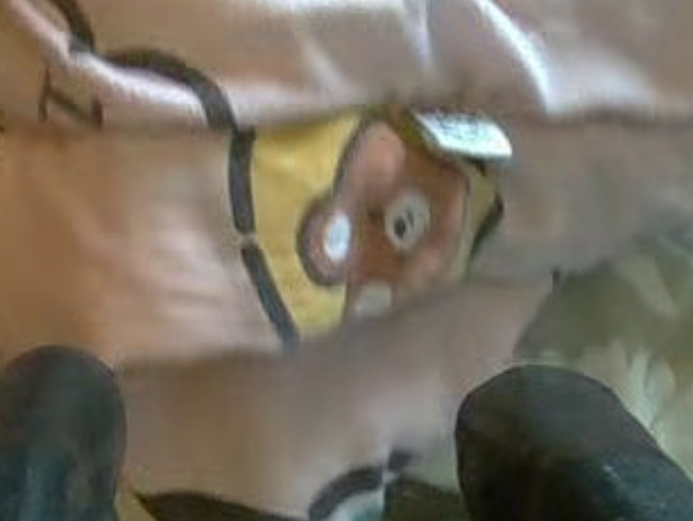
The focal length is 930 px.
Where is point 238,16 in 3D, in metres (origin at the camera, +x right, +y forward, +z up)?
(-0.021, 0.179, 0.046)

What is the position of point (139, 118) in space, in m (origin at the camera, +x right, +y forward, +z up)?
(-0.042, 0.182, 0.028)

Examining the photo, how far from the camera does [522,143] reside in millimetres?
223

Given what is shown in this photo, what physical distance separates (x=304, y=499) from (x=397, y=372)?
4.6 cm

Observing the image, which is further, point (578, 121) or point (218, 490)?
point (218, 490)

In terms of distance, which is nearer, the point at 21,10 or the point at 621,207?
the point at 21,10

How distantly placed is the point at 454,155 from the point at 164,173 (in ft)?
0.22

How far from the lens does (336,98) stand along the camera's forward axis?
0.612 ft

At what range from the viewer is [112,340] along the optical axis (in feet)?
0.64

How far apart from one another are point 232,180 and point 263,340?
0.120 feet

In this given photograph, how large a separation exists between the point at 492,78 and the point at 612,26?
0.03m

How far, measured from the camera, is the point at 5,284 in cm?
20.9

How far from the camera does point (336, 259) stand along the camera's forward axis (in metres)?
0.20

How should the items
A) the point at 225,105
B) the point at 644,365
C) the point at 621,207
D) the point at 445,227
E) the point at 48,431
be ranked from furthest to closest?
1. the point at 644,365
2. the point at 621,207
3. the point at 445,227
4. the point at 225,105
5. the point at 48,431

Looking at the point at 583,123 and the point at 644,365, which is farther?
the point at 644,365

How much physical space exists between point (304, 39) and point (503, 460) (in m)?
0.11

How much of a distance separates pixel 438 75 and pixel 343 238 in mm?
39

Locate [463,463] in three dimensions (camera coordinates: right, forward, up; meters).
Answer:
(0.013, 0.105, -0.024)

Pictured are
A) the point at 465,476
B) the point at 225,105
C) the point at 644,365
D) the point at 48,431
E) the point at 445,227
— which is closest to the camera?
the point at 48,431

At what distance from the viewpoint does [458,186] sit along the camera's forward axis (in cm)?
21.8

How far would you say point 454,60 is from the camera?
20.0 centimetres

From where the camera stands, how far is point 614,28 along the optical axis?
0.723ft

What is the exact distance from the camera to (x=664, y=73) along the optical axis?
9.02 inches
